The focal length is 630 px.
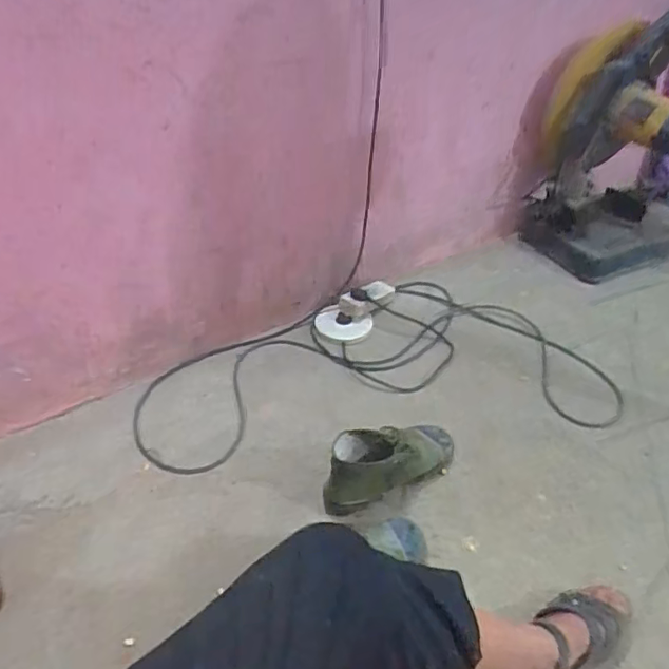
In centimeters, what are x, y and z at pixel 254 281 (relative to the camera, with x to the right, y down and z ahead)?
(-16.9, -11.3, 133.0)

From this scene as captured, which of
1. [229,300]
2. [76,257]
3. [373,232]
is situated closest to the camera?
[76,257]

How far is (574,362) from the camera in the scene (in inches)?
52.40

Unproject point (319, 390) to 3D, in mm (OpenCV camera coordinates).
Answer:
(-30, 112, 1245)

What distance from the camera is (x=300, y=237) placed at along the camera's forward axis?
140.8cm

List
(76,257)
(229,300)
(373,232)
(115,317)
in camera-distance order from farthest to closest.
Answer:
1. (373,232)
2. (229,300)
3. (115,317)
4. (76,257)

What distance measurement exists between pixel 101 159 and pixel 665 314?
126.6 cm

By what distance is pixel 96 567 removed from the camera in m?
0.935

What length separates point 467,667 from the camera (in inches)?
24.09

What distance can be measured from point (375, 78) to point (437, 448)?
84.2 cm

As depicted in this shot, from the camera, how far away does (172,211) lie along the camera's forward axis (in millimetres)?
1139

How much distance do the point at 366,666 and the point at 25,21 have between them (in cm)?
83.3

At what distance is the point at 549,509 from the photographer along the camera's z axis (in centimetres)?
101.3

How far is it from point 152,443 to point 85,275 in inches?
12.35

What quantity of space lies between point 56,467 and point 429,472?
63.0 centimetres

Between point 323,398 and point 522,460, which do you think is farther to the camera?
point 323,398

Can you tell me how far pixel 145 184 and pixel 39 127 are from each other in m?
0.229

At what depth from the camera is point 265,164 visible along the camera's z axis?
1257mm

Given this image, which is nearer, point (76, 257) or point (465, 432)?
point (76, 257)

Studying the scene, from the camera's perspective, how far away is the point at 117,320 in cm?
114.2

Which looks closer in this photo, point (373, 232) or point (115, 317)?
point (115, 317)

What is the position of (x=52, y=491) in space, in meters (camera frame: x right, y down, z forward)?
(-0.461, 0.256, 1.023)

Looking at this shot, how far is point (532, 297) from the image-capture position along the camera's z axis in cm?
148.4
